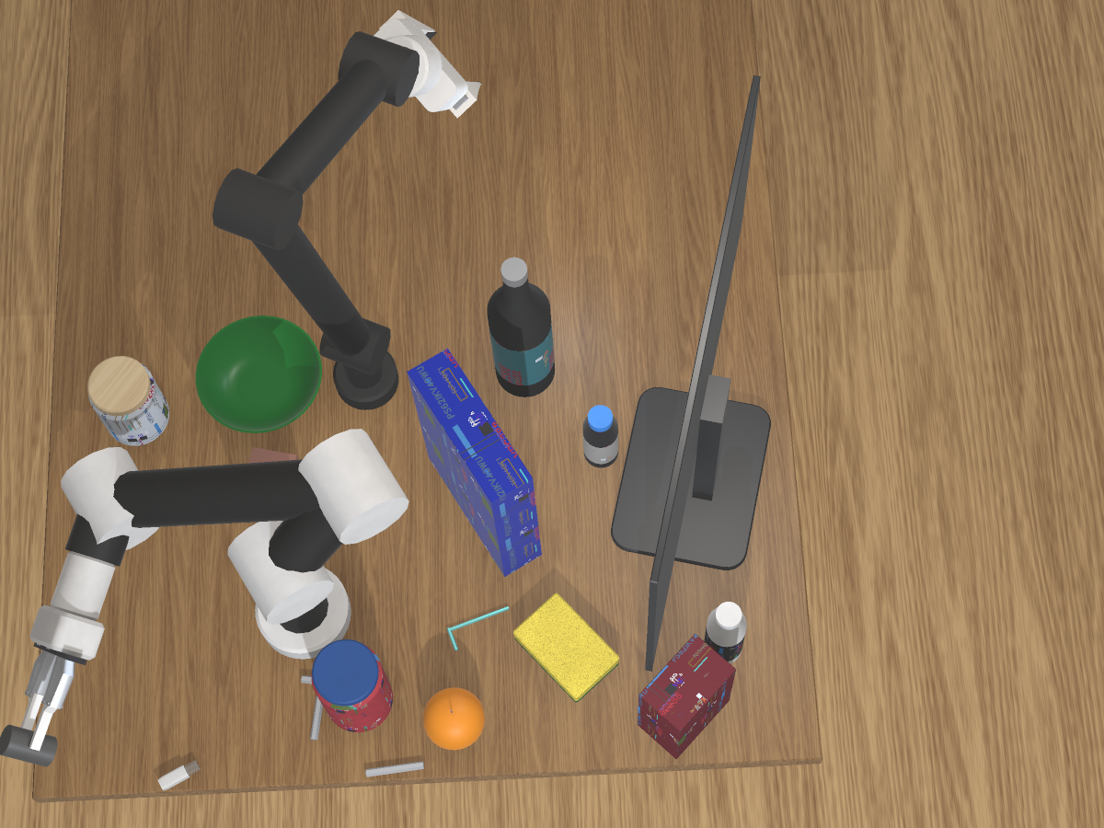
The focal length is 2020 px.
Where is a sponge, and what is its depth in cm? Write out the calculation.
Pixel: (566, 647)
Edge pixels: (533, 612), (599, 682)
Size in pixels = sqrt((599 - 533)^2 + (682 - 612)^2) = 96 px
True size ≈ 11.6 cm
Distance = focal length * true size / size in pixels = 2020 * 11.6 / 96 = 244.1 cm
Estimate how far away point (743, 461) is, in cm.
252.3
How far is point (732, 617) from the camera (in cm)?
231.3
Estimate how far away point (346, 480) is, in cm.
216.6
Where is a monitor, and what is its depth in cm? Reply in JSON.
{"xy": [658, 433], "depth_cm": 253.9}
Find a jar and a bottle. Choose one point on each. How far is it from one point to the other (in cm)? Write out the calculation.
Jar: pixel (128, 400), depth ≈ 246.4 cm
Bottle: pixel (521, 332), depth ≈ 239.2 cm
Difference across the image ≈ 48.6 cm
Depth difference = 246.4 - 239.2 = 7.2 cm
Total distance = sqrt(difference across the image^2 + depth difference^2) = sqrt(48.6^2 + 7.2^2) = 49.1 cm
